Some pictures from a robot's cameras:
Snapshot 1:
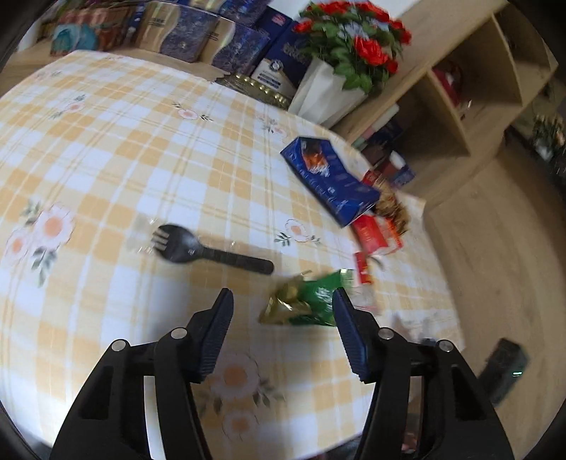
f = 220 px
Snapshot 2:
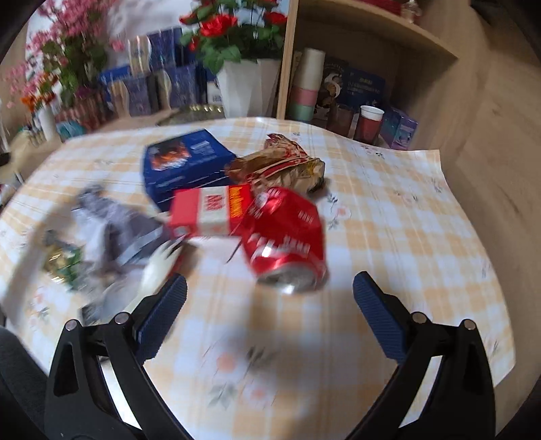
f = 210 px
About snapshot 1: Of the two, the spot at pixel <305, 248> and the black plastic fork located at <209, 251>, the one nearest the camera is the black plastic fork located at <209, 251>.
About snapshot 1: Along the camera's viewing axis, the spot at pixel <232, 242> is 188 millimetres out.
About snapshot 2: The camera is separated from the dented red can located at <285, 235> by 176 millimetres.
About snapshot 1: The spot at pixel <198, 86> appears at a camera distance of 310 millimetres.
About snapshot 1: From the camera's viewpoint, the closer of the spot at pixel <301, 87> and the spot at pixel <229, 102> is the spot at pixel <229, 102>.
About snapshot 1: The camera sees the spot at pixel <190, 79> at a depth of 310 millimetres.
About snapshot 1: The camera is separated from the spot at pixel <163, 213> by 160 millimetres.
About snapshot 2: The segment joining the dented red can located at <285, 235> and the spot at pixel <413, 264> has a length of 189 millimetres.
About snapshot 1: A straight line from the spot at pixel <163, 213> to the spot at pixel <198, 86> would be 300 millimetres long.
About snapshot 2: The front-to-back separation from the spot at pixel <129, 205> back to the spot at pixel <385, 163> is 157 millimetres.
